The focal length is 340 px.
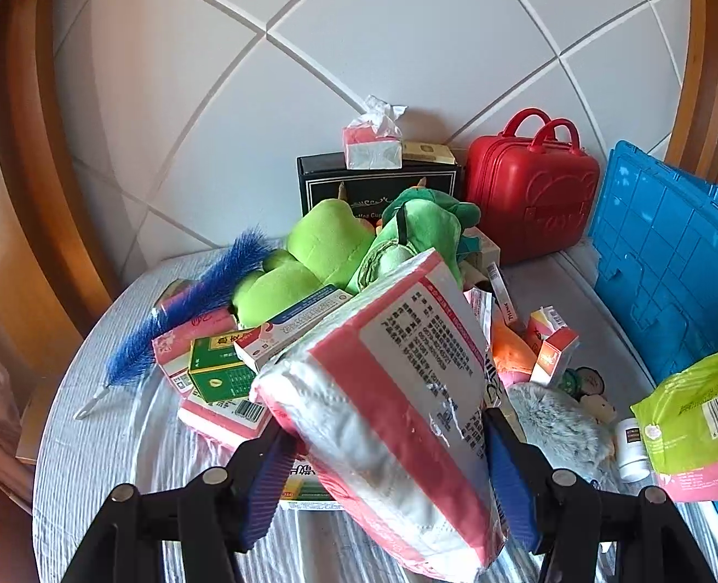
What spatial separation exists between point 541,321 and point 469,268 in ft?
0.51

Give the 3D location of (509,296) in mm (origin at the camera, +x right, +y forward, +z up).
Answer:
(213, 446, -5)

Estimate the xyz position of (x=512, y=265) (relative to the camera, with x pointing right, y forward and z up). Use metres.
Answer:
(0.303, 0.617, 0.056)

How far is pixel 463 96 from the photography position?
1.883 feet

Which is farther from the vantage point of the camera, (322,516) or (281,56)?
(281,56)

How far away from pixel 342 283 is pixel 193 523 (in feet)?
1.13

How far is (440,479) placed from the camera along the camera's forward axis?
0.09 m

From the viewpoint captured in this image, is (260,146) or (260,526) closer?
(260,526)

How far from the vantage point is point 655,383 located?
364 millimetres

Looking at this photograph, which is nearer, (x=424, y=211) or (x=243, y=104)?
(x=424, y=211)

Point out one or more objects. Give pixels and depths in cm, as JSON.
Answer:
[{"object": "pink-and-white tissue pack", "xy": [388, 419], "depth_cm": 8.3}, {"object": "desk", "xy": [114, 446], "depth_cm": 34.1}]

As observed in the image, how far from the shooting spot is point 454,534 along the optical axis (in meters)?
0.08

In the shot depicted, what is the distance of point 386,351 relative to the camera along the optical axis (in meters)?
0.09

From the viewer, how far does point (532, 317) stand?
0.40m

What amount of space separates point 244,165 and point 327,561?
2.161 feet

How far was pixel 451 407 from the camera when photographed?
95 millimetres

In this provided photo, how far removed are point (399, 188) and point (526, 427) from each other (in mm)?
422

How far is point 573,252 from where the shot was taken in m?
0.66
